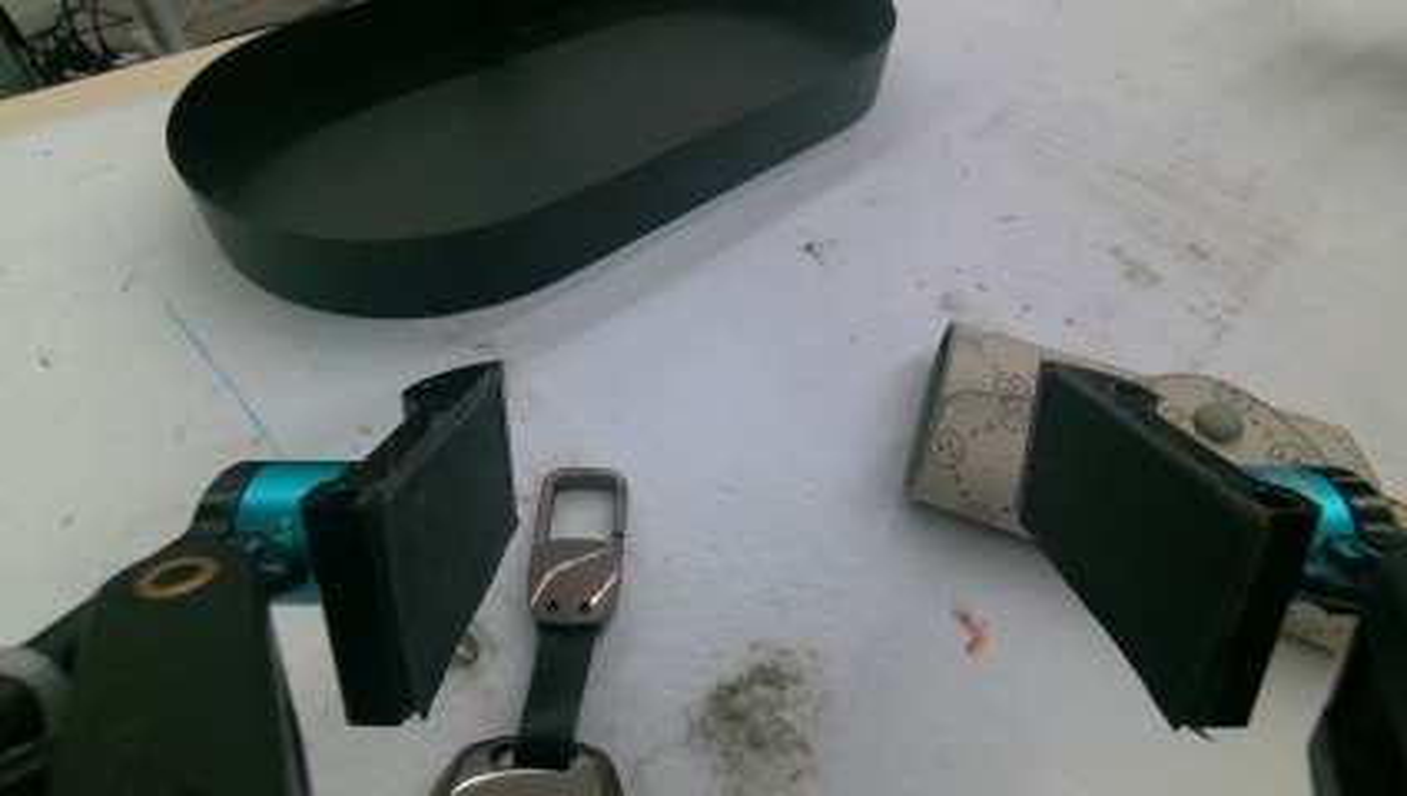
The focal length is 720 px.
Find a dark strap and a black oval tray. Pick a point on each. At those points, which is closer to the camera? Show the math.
Dark strap: at (545, 751), depth: about 13.5 cm
Black oval tray: at (433, 147), depth: about 27.7 cm
Compare the depths: 13.5 < 27.7
Closer: dark strap
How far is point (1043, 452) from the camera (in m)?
0.10
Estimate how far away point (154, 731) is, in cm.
4.8
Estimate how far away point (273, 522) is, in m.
0.08
